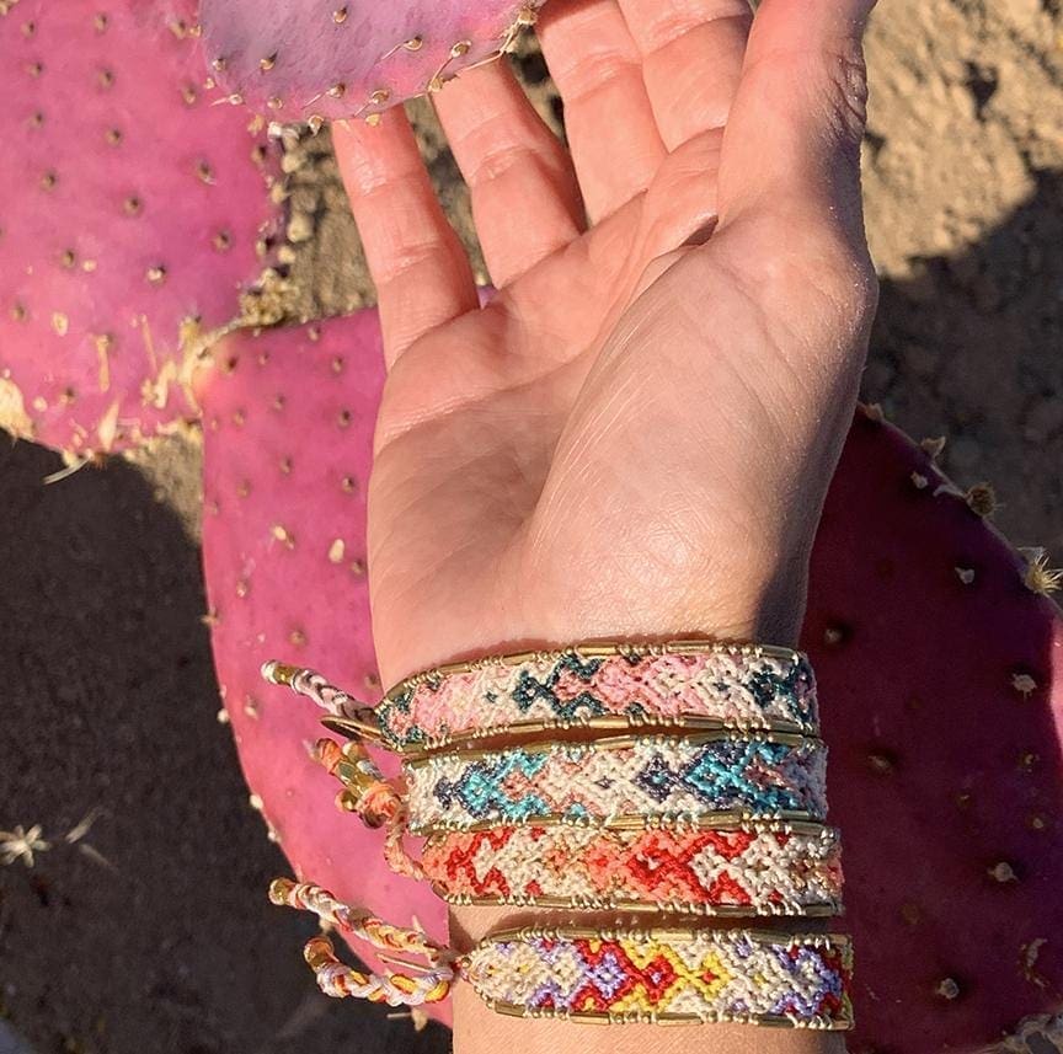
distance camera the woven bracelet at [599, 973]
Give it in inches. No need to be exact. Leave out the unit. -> 9
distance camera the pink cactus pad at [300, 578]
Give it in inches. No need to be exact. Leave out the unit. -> 13
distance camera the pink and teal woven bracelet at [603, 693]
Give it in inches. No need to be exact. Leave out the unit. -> 10
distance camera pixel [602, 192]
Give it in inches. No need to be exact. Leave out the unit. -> 13
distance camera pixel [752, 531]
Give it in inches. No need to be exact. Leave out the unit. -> 10
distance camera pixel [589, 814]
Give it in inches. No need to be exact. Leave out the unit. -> 9
